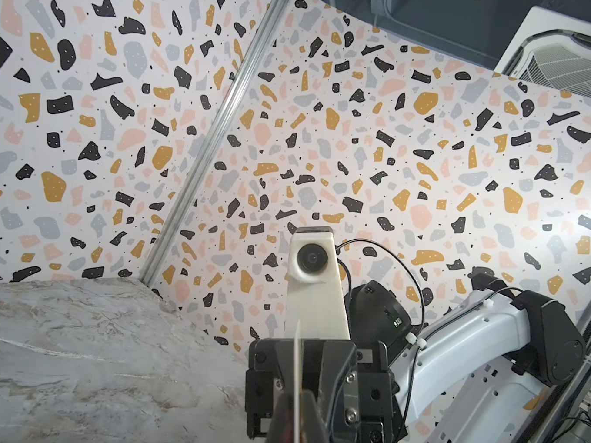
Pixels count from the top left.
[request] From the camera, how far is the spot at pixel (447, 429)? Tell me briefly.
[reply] About 14.7 inches from the camera.
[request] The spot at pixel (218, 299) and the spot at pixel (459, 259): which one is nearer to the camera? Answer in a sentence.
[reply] That's the spot at pixel (459, 259).
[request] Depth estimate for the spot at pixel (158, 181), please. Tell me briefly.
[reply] Roughly 30.8 inches from the viewpoint.
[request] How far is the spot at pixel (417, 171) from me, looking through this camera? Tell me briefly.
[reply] 30.7 inches, roughly.
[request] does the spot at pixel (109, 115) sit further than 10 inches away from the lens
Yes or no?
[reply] yes
